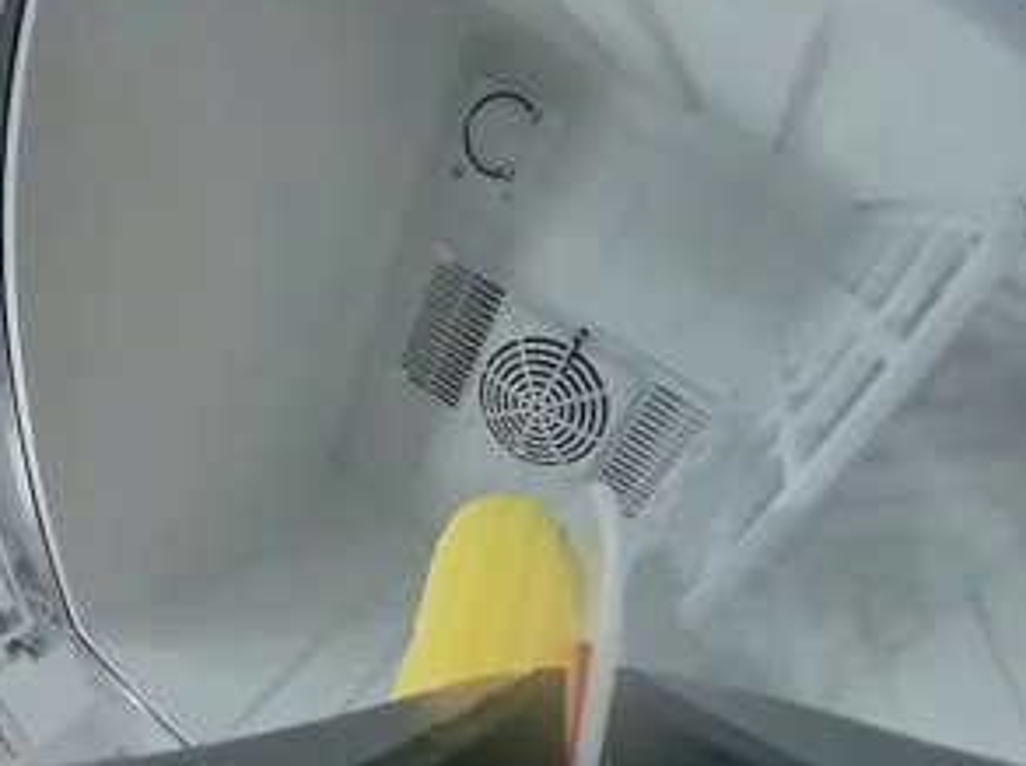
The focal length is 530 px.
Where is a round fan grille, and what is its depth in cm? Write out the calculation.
Pixel: (541, 383)
Endpoints: (544, 337), (544, 463)
Apparent span = 463 - 337 = 126 px
Real span ≈ 7.8 cm
Depth = focal length × real span / apparent span = 530 × 7.8 / 126 = 32.8 cm
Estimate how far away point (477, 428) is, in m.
0.336
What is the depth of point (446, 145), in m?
0.273
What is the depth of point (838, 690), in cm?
28.9
